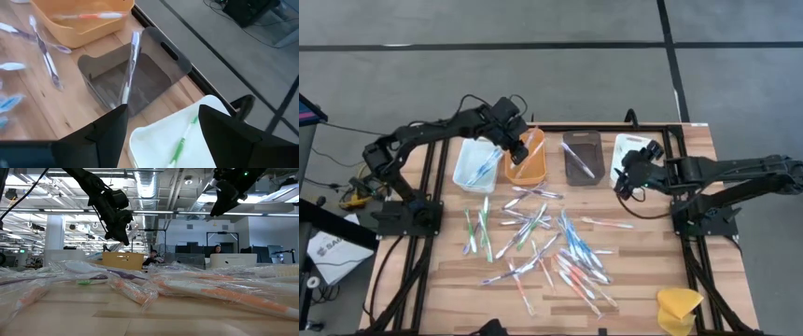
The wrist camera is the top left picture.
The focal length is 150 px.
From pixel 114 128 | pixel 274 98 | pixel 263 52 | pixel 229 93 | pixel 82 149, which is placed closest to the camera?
pixel 82 149

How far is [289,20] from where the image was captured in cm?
230.5

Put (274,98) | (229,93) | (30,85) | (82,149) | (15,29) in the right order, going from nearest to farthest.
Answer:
(82,149) < (30,85) < (15,29) < (229,93) < (274,98)

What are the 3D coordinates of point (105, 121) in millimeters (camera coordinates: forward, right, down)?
(76, -22, 19)

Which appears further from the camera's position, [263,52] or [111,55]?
[263,52]

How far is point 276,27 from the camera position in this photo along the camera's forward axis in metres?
2.445

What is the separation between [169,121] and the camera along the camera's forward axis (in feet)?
1.041

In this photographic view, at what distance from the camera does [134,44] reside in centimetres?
32.9

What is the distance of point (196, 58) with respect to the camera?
177.8 cm

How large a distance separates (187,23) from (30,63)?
2.073 m

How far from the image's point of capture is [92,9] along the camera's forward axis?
1.383ft

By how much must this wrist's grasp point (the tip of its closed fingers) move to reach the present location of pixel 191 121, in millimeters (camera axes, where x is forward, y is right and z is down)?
(228, 83, 64)

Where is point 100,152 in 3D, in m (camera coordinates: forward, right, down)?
(0.062, -0.020, 0.028)

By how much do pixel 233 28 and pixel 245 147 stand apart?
2.722 metres

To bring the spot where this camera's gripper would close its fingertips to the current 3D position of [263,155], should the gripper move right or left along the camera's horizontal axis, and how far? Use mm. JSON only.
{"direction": "right", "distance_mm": 30}

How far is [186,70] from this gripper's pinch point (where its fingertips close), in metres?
0.228

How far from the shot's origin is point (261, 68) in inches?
79.66

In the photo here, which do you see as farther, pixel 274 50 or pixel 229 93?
pixel 274 50

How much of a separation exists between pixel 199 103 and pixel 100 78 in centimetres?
21.5

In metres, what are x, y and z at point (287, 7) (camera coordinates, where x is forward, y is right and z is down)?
(2.250, 2.059, -1.147)

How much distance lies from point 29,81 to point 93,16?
196mm

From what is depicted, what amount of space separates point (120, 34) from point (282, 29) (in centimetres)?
308.4

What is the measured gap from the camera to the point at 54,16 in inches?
14.25

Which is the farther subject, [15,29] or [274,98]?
[274,98]

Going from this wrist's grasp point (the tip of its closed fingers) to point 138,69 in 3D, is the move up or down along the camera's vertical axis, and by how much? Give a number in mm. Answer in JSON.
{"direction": "up", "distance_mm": 56}

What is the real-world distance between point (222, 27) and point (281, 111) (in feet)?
4.437

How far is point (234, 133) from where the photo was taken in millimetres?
68
